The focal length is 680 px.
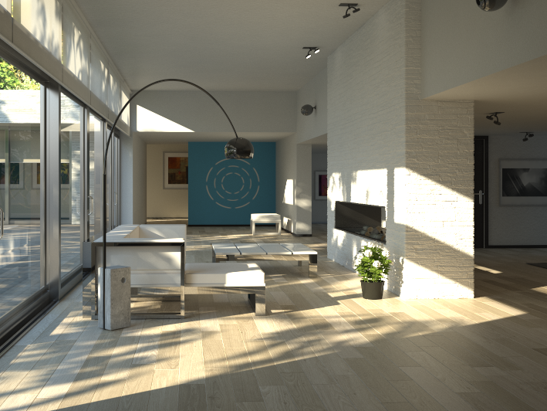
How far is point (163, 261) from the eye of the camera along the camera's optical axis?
227 inches

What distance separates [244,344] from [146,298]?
1.93m

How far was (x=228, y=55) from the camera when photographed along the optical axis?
33.4 feet

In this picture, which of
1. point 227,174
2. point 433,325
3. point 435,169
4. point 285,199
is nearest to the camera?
point 433,325

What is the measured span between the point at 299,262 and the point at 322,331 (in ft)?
13.5

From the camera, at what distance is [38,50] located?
5.37 meters

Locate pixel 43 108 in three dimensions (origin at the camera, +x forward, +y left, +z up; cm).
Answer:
(632, 217, 91)

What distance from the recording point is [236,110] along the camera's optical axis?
46.8ft

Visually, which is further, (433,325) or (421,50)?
(421,50)

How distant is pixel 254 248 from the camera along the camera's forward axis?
8.71 meters

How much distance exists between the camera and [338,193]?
31.9ft

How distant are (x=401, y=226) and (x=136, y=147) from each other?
944 cm

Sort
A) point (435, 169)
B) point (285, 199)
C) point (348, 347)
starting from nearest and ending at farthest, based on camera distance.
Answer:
point (348, 347)
point (435, 169)
point (285, 199)

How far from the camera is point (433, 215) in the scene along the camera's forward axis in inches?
269

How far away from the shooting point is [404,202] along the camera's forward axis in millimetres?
6806

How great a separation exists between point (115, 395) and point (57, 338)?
1485 mm

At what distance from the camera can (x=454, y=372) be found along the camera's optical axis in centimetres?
422

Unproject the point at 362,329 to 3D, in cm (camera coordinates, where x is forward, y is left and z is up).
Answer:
(540, -69, -96)

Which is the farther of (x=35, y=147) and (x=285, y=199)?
(x=285, y=199)

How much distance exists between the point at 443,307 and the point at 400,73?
2319mm

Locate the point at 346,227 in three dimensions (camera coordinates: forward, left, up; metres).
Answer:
(10.02, -1.06, -0.32)

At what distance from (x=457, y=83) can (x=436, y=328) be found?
205 centimetres

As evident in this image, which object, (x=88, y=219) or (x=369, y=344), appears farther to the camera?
(x=88, y=219)
